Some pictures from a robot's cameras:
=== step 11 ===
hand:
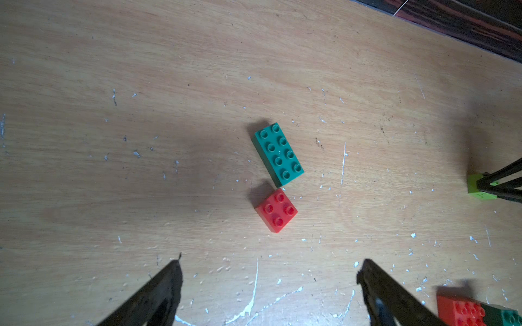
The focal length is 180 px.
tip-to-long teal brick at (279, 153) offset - Right 1.5 cm, up 0.4 cm, forward 12.9 cm
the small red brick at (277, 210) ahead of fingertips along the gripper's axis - 9.0 cm
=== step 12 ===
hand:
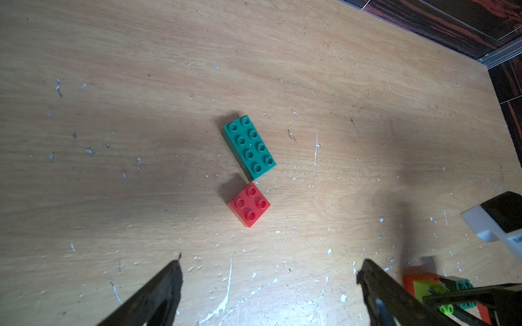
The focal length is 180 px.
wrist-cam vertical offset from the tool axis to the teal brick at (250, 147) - Up 1.2 cm
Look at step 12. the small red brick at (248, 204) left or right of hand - Left
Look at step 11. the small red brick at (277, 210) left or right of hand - Right
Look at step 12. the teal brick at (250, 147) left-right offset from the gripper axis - Left 1.7 cm
